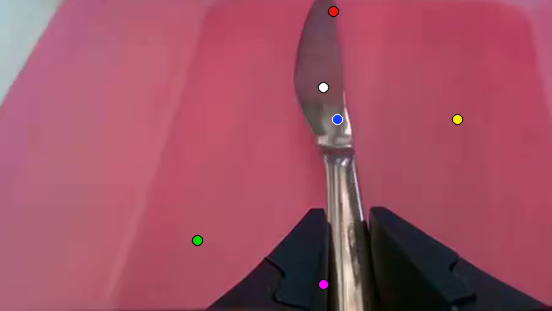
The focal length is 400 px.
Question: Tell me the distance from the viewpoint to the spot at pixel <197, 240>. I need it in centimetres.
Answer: 15.4

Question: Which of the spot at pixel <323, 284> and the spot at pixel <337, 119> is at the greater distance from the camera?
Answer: spot at pixel <337, 119>

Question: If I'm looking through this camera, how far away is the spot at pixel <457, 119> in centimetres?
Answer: 16.4

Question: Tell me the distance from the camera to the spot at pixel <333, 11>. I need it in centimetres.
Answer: 18.2

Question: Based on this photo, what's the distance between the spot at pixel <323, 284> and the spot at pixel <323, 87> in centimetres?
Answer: 8.7

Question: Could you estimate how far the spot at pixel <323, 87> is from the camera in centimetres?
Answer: 14.7

